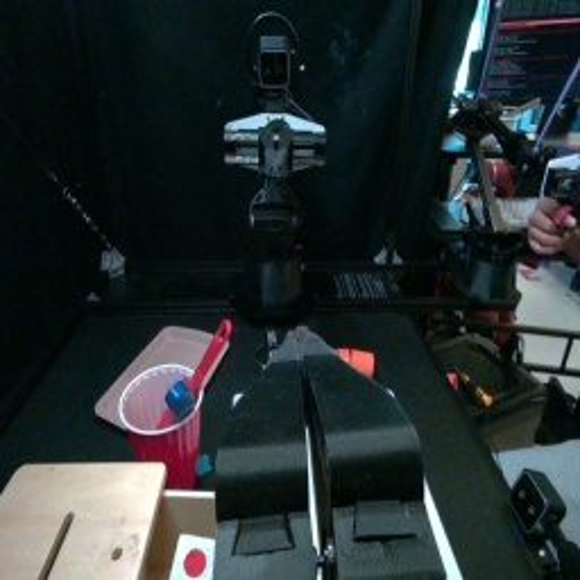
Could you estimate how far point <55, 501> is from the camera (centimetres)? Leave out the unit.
31.1
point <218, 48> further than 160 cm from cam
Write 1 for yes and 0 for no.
0
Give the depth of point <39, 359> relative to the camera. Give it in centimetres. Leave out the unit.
63.0
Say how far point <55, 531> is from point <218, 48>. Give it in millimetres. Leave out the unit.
744
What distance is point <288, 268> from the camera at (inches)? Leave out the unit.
28.9
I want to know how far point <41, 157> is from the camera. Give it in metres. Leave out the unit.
0.649
